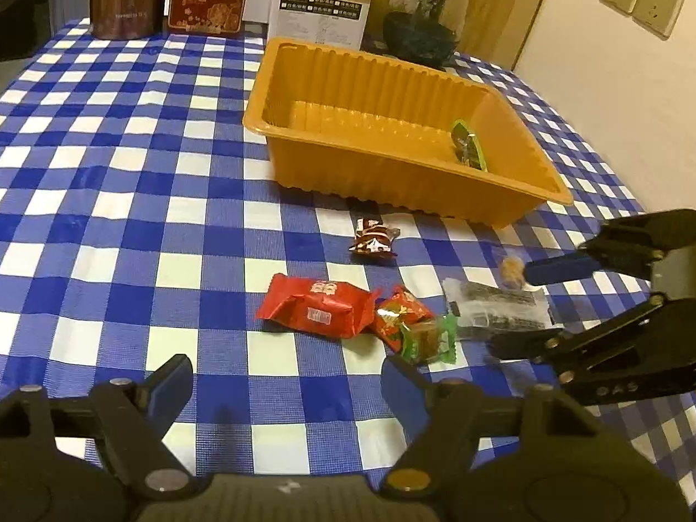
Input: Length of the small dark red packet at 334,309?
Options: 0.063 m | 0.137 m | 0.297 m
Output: 0.063 m
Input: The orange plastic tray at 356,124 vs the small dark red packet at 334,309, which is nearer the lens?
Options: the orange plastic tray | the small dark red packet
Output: the small dark red packet
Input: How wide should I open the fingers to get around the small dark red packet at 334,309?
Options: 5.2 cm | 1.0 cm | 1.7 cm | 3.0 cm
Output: 3.0 cm
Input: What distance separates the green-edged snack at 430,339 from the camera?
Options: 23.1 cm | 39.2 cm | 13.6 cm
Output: 23.1 cm
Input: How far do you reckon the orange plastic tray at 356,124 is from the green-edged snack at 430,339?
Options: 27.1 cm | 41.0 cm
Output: 27.1 cm
